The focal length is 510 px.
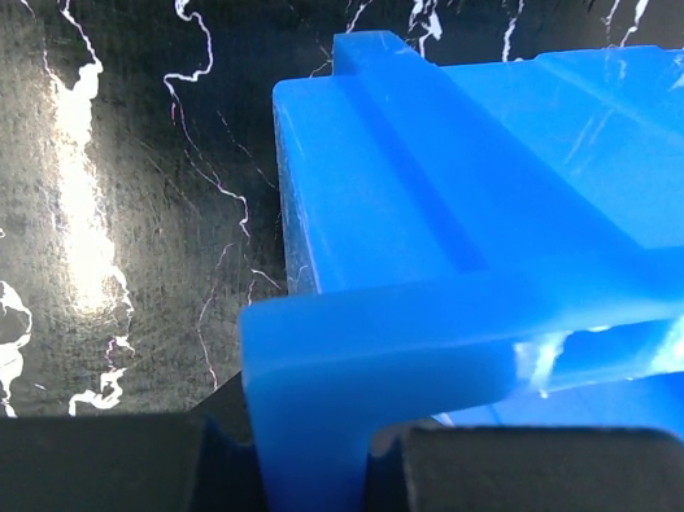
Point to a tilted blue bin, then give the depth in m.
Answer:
(493, 151), 0.094 m

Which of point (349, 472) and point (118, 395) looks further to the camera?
point (118, 395)

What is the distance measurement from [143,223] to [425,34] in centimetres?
13.4

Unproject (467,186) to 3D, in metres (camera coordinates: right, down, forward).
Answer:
(0.021, -0.012, 0.085)

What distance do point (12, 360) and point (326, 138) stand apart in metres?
0.175

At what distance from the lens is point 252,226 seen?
0.697 ft

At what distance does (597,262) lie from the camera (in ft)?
0.212

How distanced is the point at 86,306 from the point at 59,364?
3.1 centimetres

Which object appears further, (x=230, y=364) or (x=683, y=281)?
(x=230, y=364)

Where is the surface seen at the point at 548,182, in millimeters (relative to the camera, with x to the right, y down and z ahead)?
(34, -12, 84)

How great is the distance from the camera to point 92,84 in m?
0.170

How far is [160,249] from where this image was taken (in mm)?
203

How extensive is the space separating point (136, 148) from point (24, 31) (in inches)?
1.90

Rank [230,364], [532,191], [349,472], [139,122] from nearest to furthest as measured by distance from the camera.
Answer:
[349,472]
[532,191]
[139,122]
[230,364]

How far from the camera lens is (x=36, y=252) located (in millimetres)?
186

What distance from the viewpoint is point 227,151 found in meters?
0.196

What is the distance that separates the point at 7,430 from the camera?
0.038 m

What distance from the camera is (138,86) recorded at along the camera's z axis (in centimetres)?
17.5
